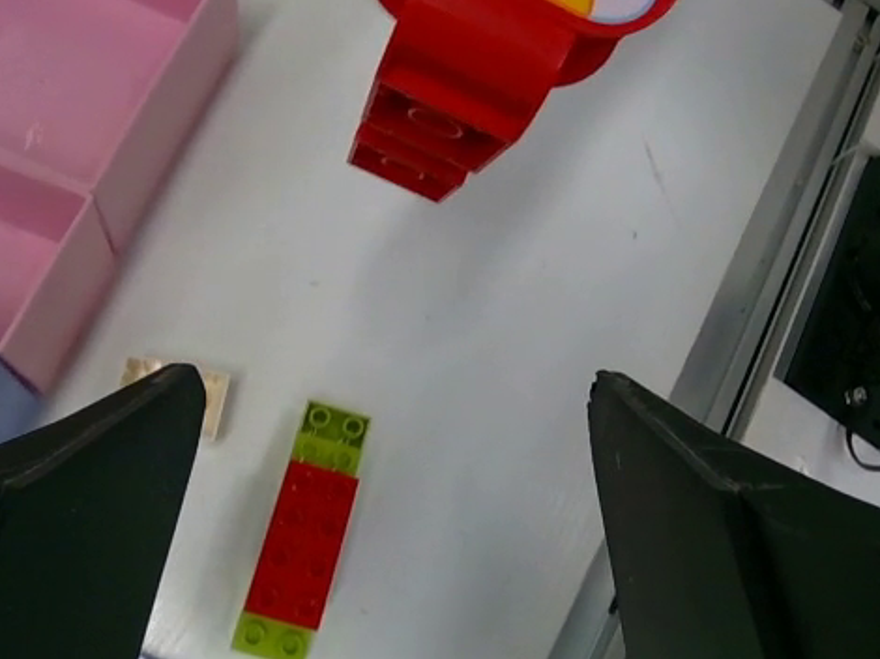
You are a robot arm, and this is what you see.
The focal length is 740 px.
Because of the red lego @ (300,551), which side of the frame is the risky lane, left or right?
left

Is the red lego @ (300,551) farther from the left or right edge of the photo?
right

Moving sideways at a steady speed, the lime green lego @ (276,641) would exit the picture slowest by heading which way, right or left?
right

